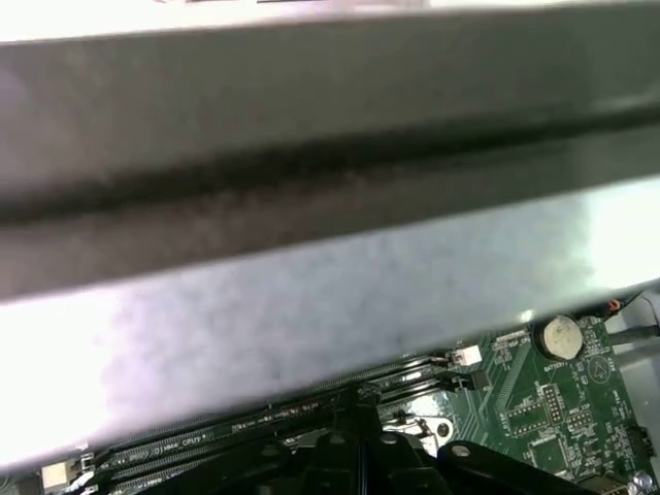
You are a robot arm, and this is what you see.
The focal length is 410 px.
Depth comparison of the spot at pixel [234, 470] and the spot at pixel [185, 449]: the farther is the spot at pixel [185, 449].
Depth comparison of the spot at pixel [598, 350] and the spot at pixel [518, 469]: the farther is the spot at pixel [598, 350].
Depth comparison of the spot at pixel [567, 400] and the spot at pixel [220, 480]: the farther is the spot at pixel [567, 400].
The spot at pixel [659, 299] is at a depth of 226 millimeters.
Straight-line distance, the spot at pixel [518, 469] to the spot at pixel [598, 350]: 135 millimeters.
